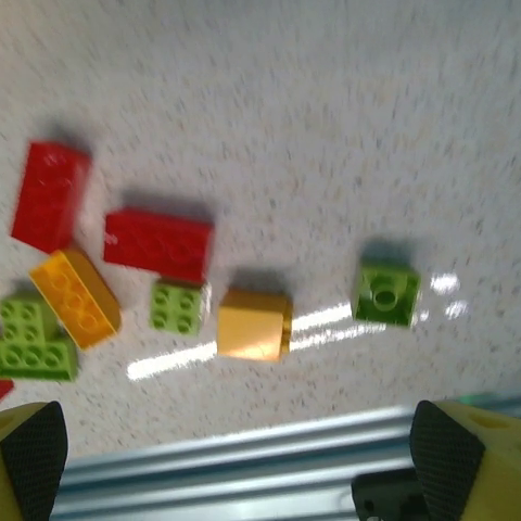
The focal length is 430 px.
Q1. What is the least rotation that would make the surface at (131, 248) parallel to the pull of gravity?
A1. 89 degrees

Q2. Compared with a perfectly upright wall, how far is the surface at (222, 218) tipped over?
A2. 90 degrees

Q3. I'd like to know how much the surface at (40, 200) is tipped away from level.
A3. 2 degrees

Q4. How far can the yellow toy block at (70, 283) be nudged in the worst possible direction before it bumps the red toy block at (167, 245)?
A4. 2 cm

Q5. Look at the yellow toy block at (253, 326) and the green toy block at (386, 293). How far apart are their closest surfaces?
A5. 3 cm

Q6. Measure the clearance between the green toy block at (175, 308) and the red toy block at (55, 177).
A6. 6 cm

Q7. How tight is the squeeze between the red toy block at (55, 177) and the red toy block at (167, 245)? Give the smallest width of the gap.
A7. 2 cm

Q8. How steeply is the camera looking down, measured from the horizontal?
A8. 72 degrees

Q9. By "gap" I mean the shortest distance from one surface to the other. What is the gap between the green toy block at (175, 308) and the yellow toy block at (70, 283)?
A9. 2 cm

